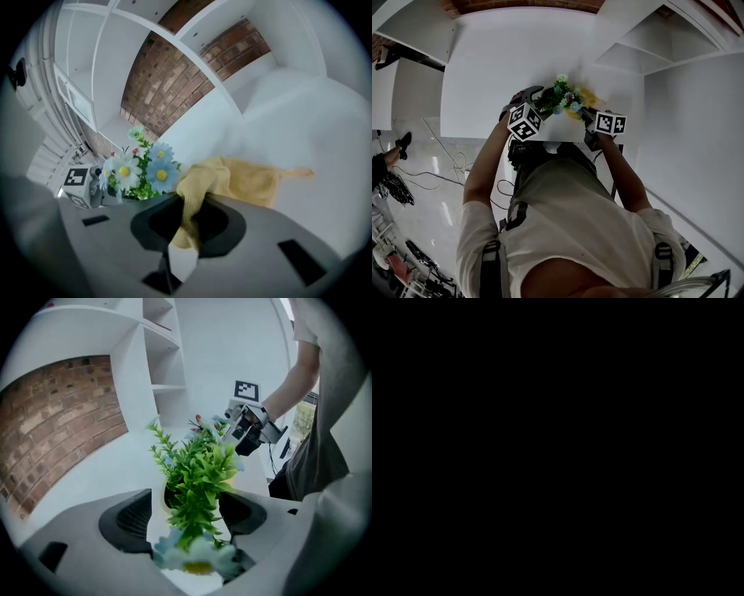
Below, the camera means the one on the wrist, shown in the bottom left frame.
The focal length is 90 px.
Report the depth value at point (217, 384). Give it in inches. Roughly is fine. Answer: Roughly 15in from the viewpoint.
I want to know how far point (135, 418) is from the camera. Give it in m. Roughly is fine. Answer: Estimated at 0.34m.
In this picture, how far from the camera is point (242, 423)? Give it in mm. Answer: Close to 157mm.
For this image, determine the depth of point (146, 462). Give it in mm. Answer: About 311mm.
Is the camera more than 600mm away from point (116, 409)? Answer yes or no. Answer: No
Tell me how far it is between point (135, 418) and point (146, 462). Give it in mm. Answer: Close to 199mm.
